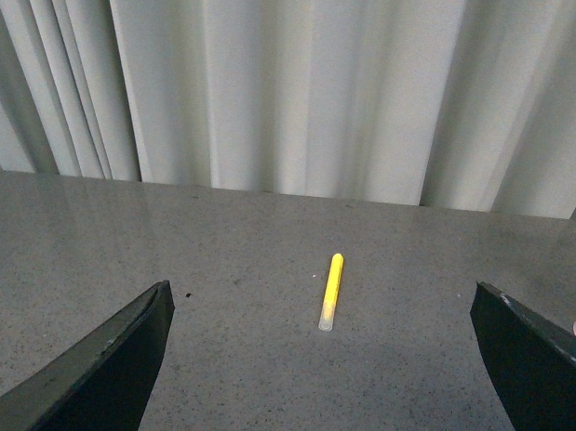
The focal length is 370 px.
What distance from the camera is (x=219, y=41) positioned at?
54.9 cm

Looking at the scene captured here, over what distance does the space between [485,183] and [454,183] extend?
0.162 feet

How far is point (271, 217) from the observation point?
0.630 meters

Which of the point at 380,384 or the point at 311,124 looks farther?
the point at 311,124

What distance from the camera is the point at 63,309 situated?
0.432 m

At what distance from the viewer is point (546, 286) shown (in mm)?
507

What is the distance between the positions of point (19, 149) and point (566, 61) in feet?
3.208

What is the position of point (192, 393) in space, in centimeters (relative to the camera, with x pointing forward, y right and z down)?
(34.7, -9.1, 16.9)

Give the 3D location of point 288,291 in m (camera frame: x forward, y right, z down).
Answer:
(0.474, 0.001, 0.097)

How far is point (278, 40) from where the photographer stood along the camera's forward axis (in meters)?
0.564

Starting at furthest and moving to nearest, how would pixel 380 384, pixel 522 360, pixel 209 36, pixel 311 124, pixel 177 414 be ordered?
pixel 311 124, pixel 209 36, pixel 380 384, pixel 177 414, pixel 522 360

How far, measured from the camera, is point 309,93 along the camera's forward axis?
1.882ft

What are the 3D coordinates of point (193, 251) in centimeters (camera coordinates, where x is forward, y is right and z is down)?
(53.8, -13.8, 5.2)

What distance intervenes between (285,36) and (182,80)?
0.620 feet

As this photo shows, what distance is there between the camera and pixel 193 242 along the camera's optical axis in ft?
1.827

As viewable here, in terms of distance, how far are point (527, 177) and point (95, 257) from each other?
2.411 feet

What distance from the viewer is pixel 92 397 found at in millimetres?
65

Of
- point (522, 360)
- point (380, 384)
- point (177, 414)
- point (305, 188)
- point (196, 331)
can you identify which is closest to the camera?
point (522, 360)

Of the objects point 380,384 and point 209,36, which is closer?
point 380,384

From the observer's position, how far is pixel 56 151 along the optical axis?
2.342 feet

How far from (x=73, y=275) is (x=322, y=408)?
14.18 inches

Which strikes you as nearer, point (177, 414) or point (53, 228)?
point (177, 414)

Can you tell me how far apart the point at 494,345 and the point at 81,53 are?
2.230 feet
